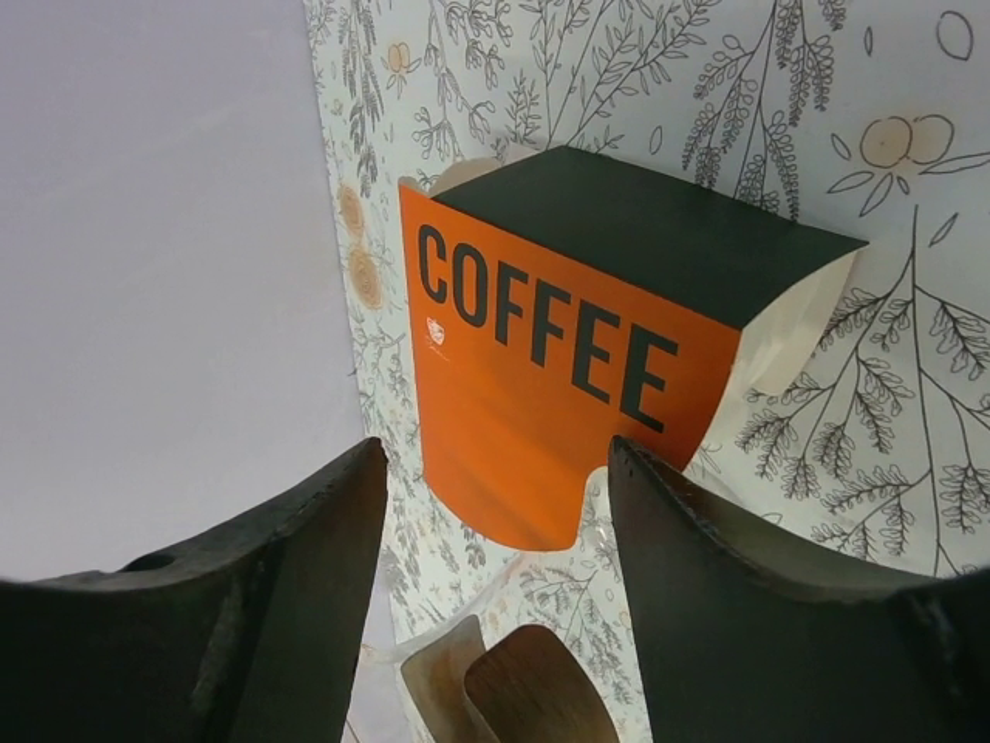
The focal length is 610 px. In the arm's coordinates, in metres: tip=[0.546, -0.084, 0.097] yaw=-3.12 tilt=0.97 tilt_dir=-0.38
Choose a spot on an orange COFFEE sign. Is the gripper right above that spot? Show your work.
Orange COFFEE sign: pixel (548, 356)
Spot straight below the gripper: (565, 423)
Offset right in the picture: about -0.007 m
Offset up in the picture: about 0.017 m
Picture right, in the arm's axes = (cos(yaw), sin(yaw)) = (cos(-3.12), sin(-3.12)) = (-1.000, -0.022)
Picture up, in the arm's axes = (-sin(yaw), cos(yaw)) = (0.022, -1.000)
Move = offset right * picture right + offset up * picture up = -0.007 * (-1.000, -0.022) + 0.017 * (0.022, -1.000) = (0.007, -0.017) m
Goal = tip + move = (0.546, -0.084) + (0.007, -0.017) = (0.553, -0.101) m
Length of the move = sqrt(0.007^2 + (-0.017)^2) = 0.018 m
Lined up (within 0.02 m)? 0.018 < 0.02, so yes
